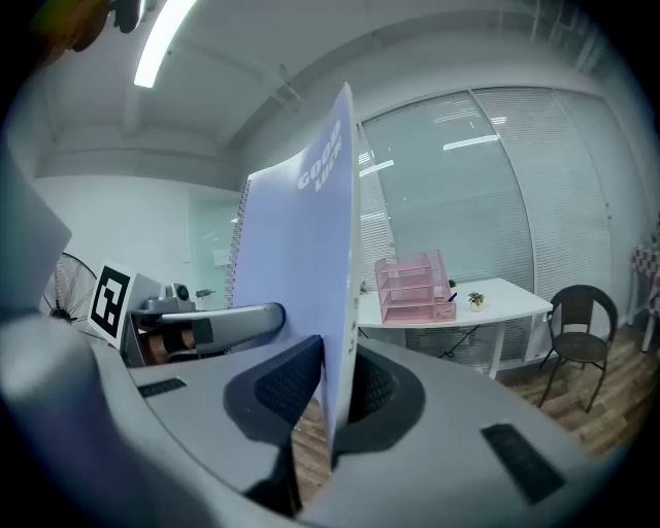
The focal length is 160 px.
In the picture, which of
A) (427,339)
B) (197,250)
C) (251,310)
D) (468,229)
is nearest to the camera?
(251,310)

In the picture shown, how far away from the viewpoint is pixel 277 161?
1.76 metres

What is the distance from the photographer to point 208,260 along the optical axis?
65.91 inches

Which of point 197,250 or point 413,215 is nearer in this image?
point 413,215

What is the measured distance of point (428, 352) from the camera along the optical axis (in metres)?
1.07

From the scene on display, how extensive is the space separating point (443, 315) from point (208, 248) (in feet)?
7.79

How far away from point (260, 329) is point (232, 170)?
299.5 cm

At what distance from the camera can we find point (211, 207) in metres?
1.82

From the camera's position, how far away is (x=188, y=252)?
1.49 meters

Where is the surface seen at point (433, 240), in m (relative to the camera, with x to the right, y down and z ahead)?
(0.762, -0.149, 1.018)

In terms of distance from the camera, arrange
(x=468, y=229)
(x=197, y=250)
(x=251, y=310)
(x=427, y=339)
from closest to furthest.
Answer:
1. (x=251, y=310)
2. (x=468, y=229)
3. (x=427, y=339)
4. (x=197, y=250)

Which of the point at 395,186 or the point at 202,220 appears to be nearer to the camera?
the point at 395,186

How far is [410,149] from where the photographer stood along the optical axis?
101.3 cm

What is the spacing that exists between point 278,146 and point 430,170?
1.82 m

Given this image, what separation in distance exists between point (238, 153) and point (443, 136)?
9.990 ft

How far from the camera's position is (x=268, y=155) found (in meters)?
1.84

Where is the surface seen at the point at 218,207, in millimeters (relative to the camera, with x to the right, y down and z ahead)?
(-1610, -766, 1894)

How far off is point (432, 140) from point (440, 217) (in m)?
0.63

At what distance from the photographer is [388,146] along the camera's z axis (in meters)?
1.10

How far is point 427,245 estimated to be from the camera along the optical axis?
1.04m

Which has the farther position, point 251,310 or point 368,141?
point 368,141

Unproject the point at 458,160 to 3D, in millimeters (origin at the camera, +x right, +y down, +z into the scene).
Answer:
(958, -753, 842)

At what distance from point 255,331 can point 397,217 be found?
1.25m
